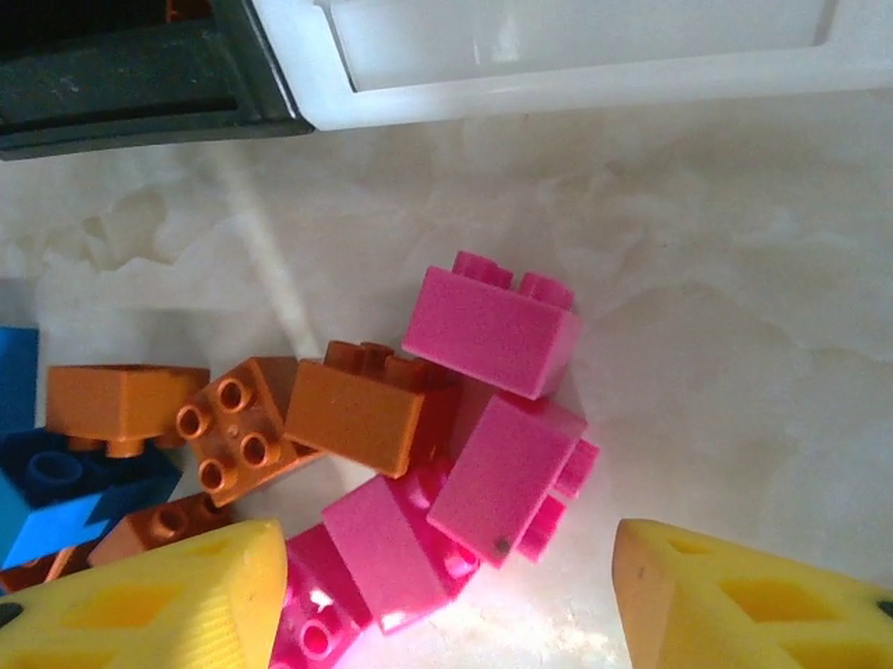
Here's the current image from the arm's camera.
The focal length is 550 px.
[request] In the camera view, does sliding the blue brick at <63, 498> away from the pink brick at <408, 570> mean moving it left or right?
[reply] left
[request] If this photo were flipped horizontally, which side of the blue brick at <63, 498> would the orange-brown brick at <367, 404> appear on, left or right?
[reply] left
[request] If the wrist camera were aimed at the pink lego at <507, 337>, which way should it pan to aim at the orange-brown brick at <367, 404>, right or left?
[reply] left
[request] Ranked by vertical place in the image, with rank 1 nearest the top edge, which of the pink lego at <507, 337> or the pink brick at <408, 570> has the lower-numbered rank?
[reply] the pink lego
